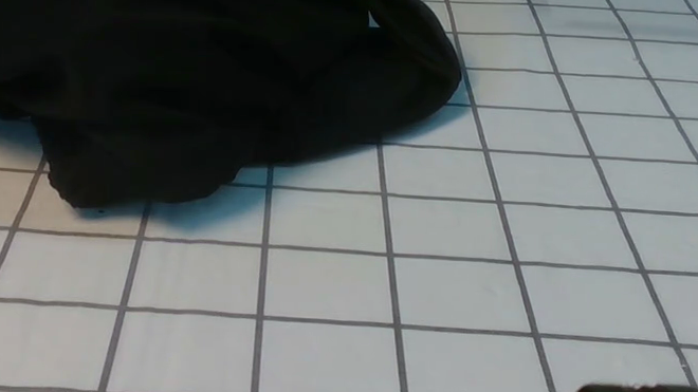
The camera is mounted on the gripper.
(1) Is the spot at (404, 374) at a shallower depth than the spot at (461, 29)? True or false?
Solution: True
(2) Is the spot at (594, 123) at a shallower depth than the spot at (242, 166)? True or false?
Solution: False
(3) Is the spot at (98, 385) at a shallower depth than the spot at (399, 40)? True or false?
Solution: True
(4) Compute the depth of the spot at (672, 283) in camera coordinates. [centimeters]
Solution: About 37.7 centimetres
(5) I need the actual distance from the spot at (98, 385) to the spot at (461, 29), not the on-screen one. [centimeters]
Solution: About 31.8 centimetres
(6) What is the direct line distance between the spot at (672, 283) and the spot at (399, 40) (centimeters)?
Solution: About 17.3 centimetres
